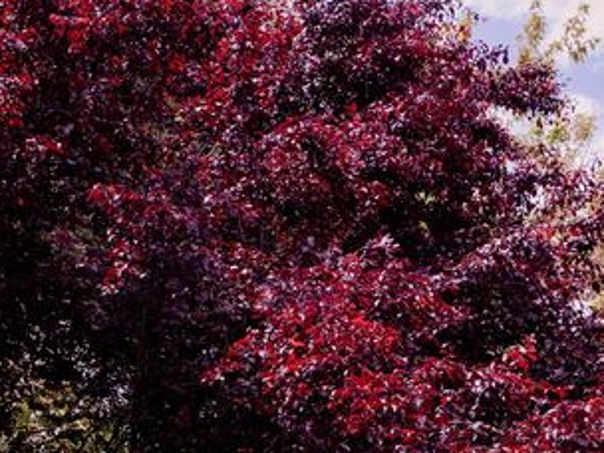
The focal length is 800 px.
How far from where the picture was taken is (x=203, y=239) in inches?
247

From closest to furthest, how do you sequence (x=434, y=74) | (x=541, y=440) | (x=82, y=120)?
1. (x=541, y=440)
2. (x=82, y=120)
3. (x=434, y=74)

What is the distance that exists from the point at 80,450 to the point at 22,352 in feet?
3.16

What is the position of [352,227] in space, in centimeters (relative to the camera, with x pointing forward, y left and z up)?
(758, -45, 0)

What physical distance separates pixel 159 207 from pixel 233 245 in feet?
3.59

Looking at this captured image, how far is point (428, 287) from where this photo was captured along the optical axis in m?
5.75

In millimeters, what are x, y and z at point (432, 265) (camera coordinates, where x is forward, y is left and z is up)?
(7143, -1096, -322)

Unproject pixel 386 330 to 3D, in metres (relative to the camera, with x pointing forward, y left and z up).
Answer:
(5.22, -0.52, -0.65)

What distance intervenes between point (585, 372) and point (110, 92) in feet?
15.2

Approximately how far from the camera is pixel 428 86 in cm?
802

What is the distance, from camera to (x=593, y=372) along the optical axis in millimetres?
7099

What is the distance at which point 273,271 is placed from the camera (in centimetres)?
659

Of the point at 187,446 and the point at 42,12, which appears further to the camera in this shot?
the point at 42,12

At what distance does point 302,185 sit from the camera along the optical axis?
7.20m

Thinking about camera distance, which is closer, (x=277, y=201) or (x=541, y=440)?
(x=541, y=440)

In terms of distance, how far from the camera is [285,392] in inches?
215

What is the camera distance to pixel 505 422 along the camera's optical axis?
6184 mm

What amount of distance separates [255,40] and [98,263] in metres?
3.18

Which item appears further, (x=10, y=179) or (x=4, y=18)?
(x=4, y=18)

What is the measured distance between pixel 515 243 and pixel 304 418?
7.54 feet

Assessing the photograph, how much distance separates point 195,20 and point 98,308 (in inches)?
136

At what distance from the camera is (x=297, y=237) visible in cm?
751

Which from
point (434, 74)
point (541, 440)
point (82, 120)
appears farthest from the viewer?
point (434, 74)
